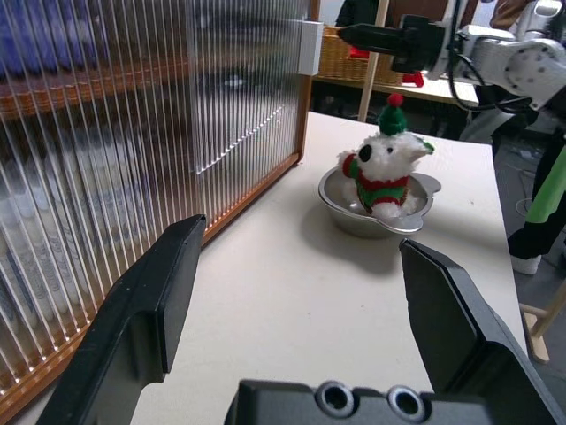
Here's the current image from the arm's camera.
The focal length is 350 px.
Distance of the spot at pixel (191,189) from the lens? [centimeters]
28.2 centimeters

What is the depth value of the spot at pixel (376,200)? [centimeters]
35.3 centimeters

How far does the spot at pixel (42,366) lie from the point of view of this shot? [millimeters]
198 millimeters

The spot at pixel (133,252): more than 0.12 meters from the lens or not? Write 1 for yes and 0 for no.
1

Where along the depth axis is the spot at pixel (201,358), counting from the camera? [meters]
0.242 meters

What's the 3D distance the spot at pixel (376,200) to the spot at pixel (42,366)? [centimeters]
29.8 centimeters

